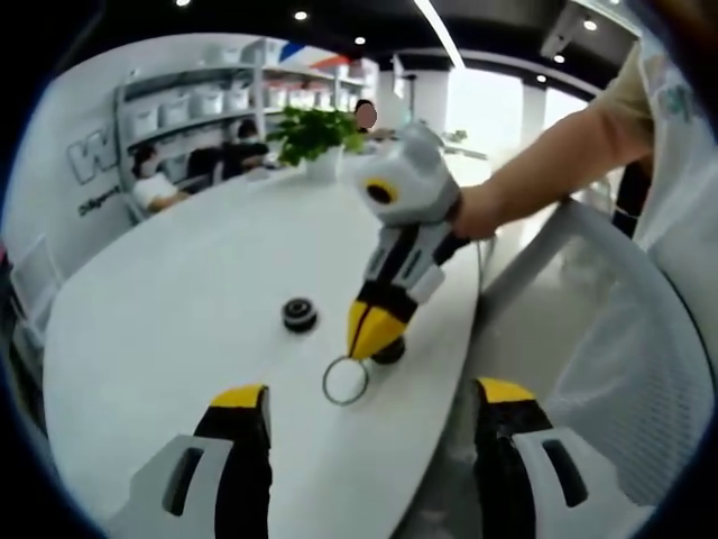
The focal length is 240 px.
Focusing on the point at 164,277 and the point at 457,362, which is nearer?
the point at 457,362

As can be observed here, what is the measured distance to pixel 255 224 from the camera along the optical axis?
0.527 m

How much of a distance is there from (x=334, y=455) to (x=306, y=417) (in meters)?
0.045

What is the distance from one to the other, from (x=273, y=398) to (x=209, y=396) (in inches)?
2.95

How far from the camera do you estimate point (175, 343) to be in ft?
0.766

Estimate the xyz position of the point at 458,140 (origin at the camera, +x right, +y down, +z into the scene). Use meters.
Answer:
(1.664, -2.459, 3.609)

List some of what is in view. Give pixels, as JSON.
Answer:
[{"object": "ring", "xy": [346, 383]}]

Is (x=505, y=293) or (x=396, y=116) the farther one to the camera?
(x=396, y=116)

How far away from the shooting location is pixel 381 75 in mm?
3857

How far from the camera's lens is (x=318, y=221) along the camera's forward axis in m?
0.522

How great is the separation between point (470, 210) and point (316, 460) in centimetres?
25.8

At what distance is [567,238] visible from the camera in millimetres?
202

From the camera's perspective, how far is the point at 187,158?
1523 millimetres

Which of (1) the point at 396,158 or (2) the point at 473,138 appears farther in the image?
(2) the point at 473,138

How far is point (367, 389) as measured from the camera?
211 mm

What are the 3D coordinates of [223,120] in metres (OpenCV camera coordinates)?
(-1.474, -1.603, 1.741)

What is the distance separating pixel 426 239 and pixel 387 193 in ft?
0.158

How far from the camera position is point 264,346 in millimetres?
246
